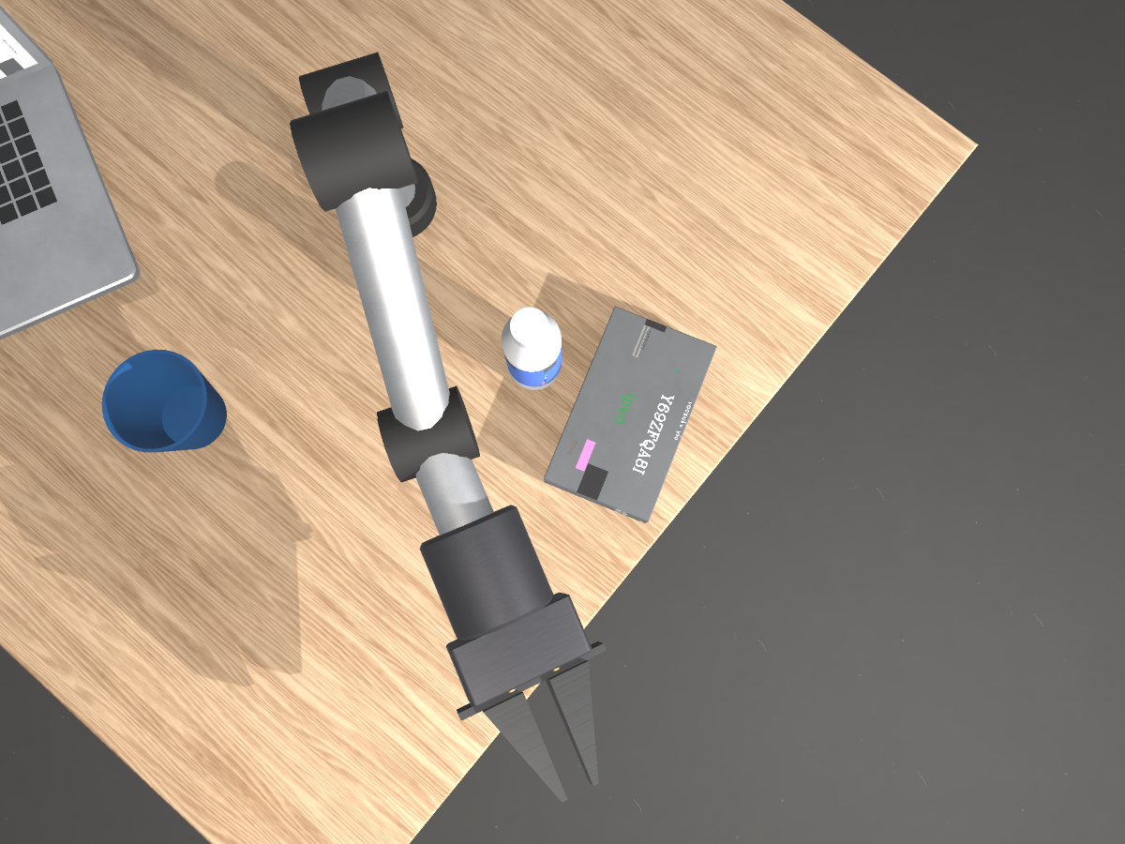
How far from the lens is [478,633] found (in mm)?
602

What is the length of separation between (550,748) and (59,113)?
1086mm

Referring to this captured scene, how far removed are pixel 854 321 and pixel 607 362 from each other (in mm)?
881

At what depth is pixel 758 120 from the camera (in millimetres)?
851

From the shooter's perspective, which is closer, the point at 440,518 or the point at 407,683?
the point at 440,518

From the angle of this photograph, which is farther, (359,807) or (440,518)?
(359,807)

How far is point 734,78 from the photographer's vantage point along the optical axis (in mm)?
858

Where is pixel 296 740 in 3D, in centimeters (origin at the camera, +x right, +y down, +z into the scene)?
(-22.7, 27.2, 76.1)

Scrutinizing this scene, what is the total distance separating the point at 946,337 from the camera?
1.51 meters

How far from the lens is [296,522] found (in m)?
0.79

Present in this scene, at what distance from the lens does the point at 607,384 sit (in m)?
0.77

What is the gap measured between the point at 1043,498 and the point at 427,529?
1.14 meters

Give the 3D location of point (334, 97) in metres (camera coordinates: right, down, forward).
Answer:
(-0.149, -0.212, 0.581)

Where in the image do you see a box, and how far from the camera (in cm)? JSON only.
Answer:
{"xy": [630, 414], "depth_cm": 76.8}

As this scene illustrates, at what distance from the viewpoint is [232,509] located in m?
0.79

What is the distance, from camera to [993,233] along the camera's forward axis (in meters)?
1.54

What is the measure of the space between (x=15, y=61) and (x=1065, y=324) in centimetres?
153.7

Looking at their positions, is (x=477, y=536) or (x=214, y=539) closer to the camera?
(x=477, y=536)
